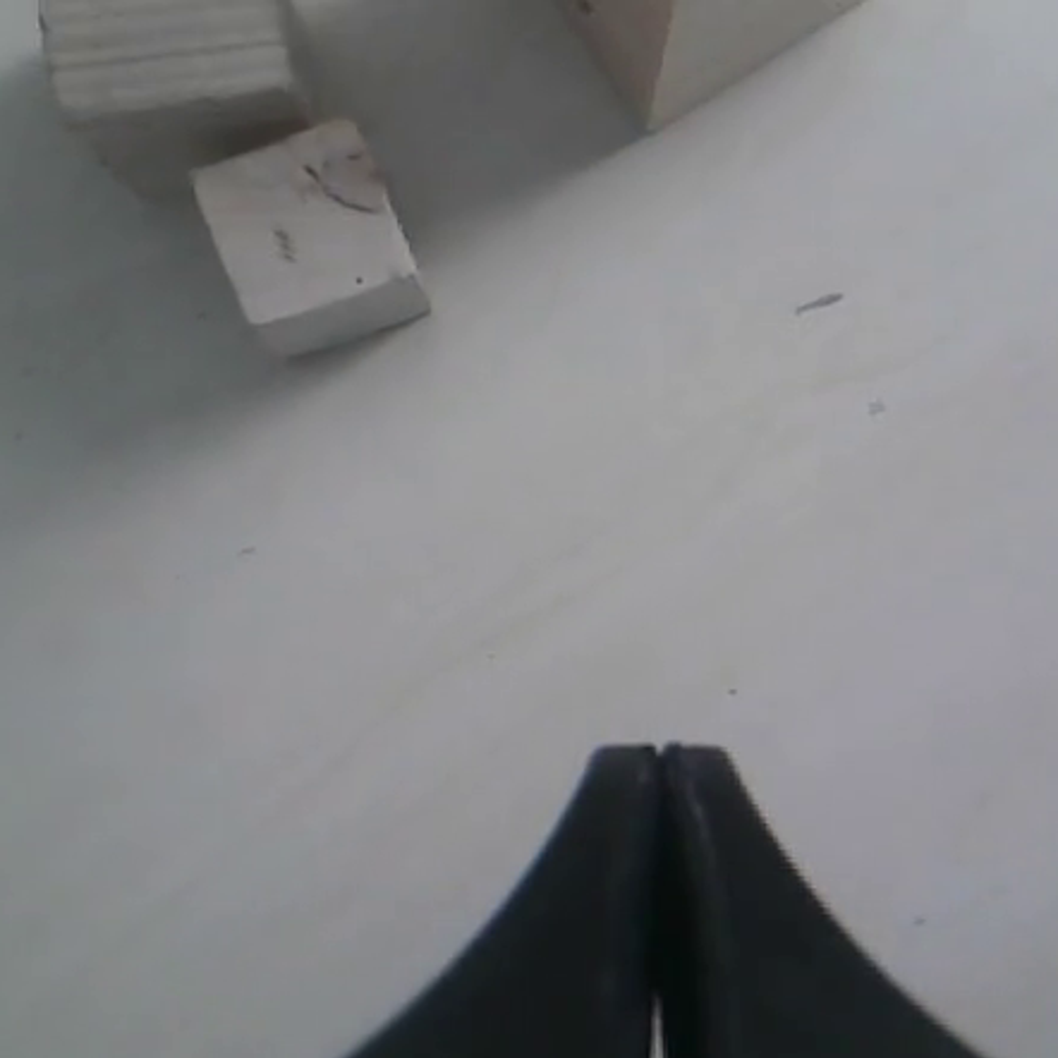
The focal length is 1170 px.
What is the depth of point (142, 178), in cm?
29.3
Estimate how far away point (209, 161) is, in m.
0.289
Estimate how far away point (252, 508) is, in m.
0.305
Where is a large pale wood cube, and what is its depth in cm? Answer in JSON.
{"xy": [671, 53], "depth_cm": 27.5}
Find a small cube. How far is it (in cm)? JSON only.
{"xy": [298, 209], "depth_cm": 27.2}
